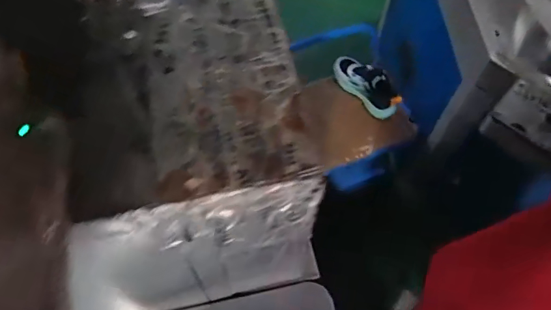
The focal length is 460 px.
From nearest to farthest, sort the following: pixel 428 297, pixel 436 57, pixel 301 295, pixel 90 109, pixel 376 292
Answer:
pixel 90 109
pixel 428 297
pixel 301 295
pixel 436 57
pixel 376 292

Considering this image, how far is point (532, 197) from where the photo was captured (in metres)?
0.932

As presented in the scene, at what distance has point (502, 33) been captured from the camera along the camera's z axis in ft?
3.445

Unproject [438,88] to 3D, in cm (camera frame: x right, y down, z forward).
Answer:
(48.3, -19.8, 137.1)

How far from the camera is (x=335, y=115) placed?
1.276 m

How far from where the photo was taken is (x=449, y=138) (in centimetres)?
112.3

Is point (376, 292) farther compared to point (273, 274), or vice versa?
point (376, 292)

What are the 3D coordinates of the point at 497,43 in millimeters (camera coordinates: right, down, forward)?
(515, -260, 1076)

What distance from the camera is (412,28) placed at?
126.3cm

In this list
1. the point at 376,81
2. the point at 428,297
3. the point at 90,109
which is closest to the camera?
the point at 90,109

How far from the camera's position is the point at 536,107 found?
0.842 meters

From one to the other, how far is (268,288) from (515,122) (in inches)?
21.06

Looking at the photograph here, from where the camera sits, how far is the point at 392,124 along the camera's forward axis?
1255 mm

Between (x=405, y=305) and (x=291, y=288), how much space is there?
2.866 feet

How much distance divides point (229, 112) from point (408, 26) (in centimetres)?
91.6

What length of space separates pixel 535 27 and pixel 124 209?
101.6 cm

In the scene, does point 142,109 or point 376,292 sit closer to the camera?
point 142,109

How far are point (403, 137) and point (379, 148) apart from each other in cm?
7.5

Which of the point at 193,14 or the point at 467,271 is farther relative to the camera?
the point at 193,14

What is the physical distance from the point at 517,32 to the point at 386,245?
883mm

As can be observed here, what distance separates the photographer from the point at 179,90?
507 millimetres

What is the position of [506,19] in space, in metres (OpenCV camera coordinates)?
(0.523, -0.306, 1.049)

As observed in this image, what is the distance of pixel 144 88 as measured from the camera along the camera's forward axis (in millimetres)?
509
